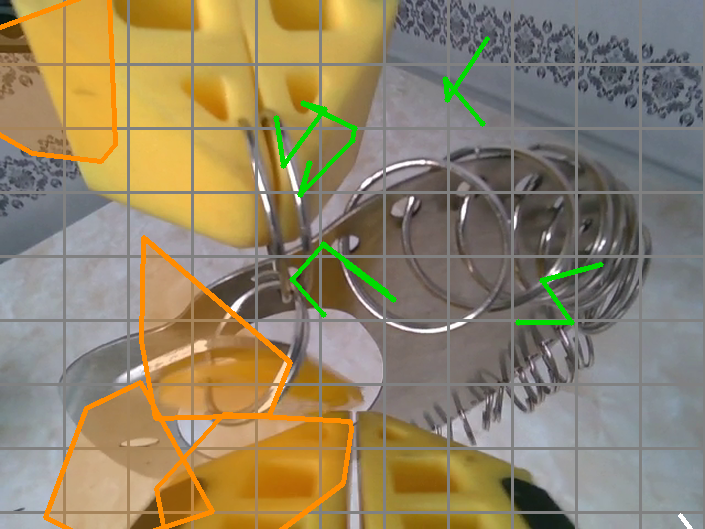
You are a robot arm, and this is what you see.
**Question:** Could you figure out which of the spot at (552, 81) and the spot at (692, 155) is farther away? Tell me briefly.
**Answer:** That would be the spot at (552, 81).

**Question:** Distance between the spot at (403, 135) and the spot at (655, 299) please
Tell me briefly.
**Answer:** It's about 14.5 in.

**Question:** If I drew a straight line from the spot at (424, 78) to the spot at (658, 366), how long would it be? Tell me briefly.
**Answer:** Somewhere around 21.2 in.

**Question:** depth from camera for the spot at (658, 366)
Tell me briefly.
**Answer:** Somewhere near 13.4 in.

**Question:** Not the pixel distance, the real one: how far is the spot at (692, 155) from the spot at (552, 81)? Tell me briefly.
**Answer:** They're about 7.2 in apart.

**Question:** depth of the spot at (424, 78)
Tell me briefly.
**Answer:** It's roughly 27.4 in from the lens.

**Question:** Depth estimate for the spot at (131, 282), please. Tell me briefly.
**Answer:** I'd say 20.9 in.

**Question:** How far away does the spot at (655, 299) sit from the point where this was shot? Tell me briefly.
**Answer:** Somewhere near 14.8 in.

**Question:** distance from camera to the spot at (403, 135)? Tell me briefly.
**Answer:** Around 23.8 in.

